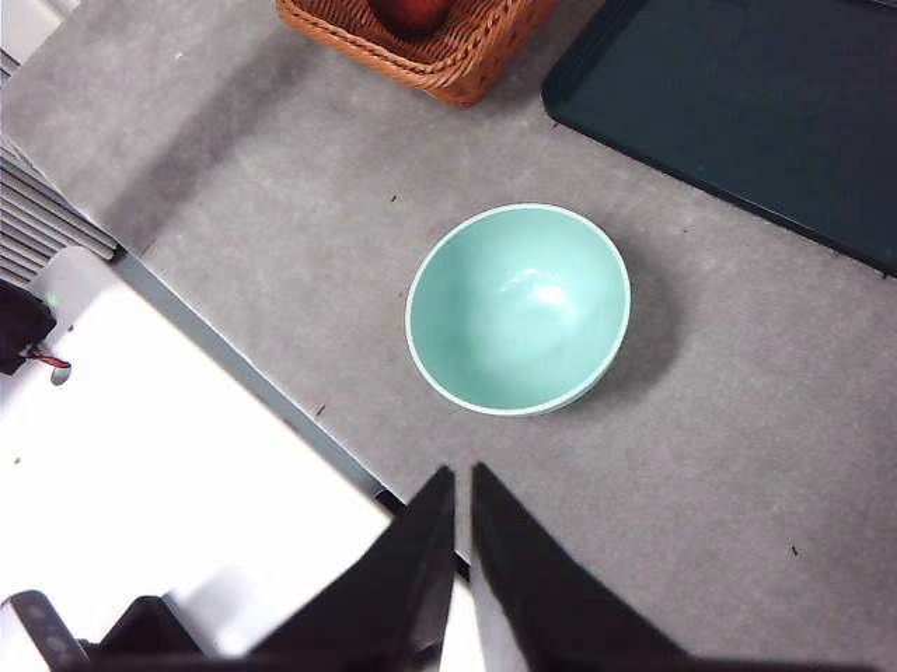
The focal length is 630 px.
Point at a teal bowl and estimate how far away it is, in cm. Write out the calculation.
Pixel: (519, 307)
Endpoints: (407, 310), (628, 310)
Size in pixels = 628 - 407 = 221 px
Actual size ≈ 12.2 cm
Distance = focal length × actual size / size in pixels = 630 × 12.2 / 221 = 34.8 cm
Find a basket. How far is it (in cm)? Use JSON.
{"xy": [456, 63], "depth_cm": 39.4}
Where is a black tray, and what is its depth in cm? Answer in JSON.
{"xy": [761, 101], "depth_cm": 38.2}
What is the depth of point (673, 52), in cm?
41.5
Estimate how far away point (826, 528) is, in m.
0.298
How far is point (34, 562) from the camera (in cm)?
43.0
